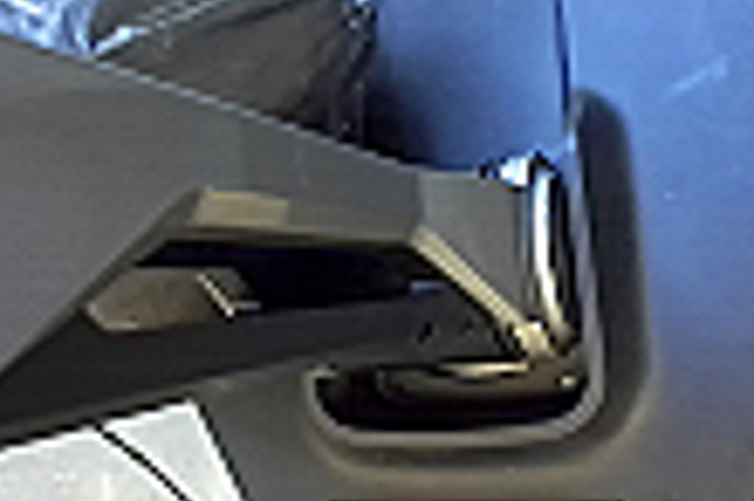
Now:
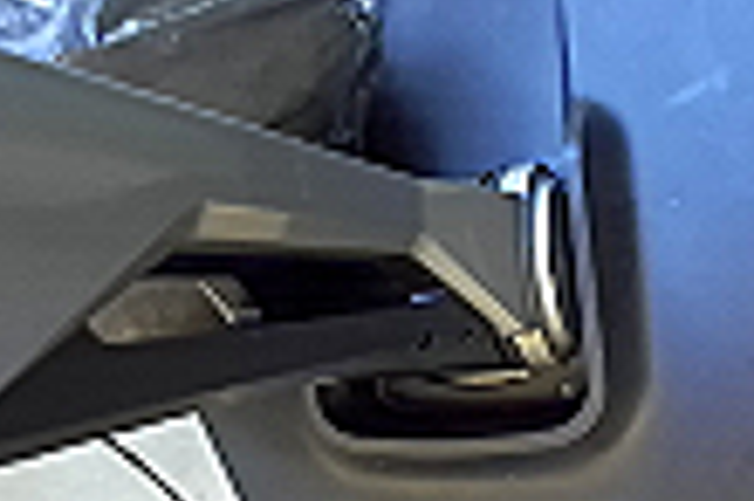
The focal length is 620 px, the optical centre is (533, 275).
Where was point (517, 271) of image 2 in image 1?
[517, 263]
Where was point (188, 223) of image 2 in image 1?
[186, 209]
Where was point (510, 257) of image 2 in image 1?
[510, 249]
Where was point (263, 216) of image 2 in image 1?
[263, 202]
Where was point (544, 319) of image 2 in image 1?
[544, 312]
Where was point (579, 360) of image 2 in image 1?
[578, 352]
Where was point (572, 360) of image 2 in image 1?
[572, 352]
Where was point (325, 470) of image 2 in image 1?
[325, 463]
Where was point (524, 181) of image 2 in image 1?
[524, 171]
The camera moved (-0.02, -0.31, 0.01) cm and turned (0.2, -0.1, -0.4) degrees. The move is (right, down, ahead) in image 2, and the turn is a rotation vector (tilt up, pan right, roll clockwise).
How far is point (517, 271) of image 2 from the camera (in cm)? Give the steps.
Match in image 1: (517, 263)
Lens distortion: small
With the camera's turn undone = (517, 263) rotated by (-0.2, 0.1, 0.4) degrees = (518, 265)
Shift in y = 265 − 271 = -6 px, too small to triangulate
Depth ≈ 31.8 cm
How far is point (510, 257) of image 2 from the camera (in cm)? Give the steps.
Match in image 1: (510, 249)
Lens distortion: small
With the camera's turn undone = (510, 249) rotated by (-0.2, 0.1, 0.4) degrees = (511, 251)
Shift in y = 251 − 257 = -6 px, too small to triangulate
Depth ≈ 31.2 cm
